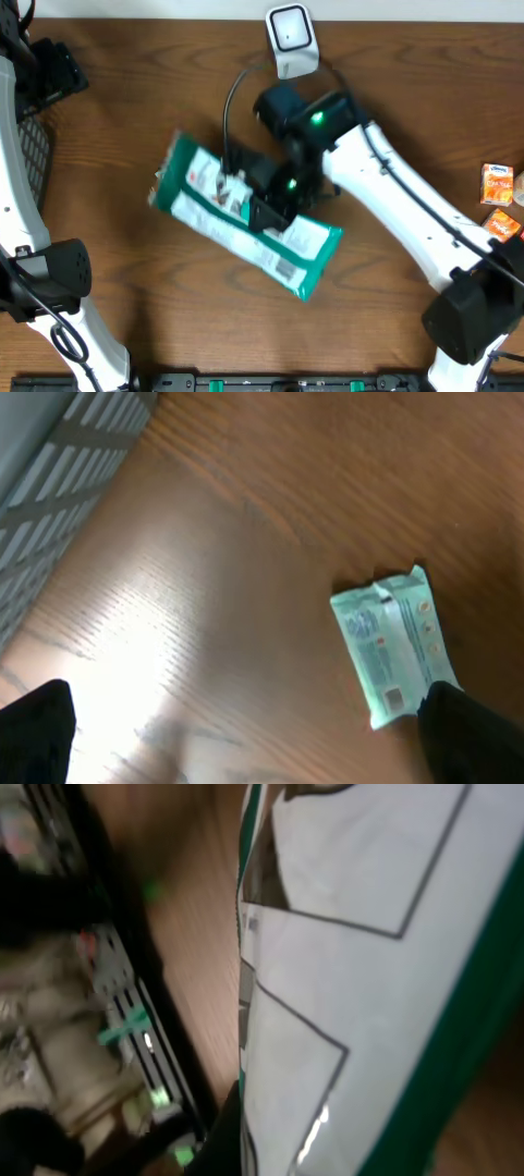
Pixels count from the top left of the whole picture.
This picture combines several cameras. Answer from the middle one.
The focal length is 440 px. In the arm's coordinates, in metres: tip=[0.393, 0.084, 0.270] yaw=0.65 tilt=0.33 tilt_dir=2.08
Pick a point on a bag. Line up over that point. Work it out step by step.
Bag: pixel (390, 643)
Going straight down, the gripper lands at: (226, 546)
Offset right in the image ≈ 0.139 m
Offset up in the image ≈ -0.080 m
Image right, in the arm's axes = (cos(yaw), sin(yaw)) = (cos(0.65), sin(0.65)) = (0.796, 0.605)
Image up, in the arm's axes = (-sin(yaw), cos(yaw)) = (-0.605, 0.796)
Move = offset right × image right + offset up × image up = 0.139 × (0.796, 0.605) + (-0.080) × (-0.605, 0.796) = (0.159, 0.020) m
Target = tip + move = (0.393, 0.084) + (0.159, 0.020) = (0.552, 0.104) m
Length of the move = √(0.159² + 0.020²) = 0.160 m
Lined up to begin with (within 0.02 m)? 0.160 ≥ 0.02, so no
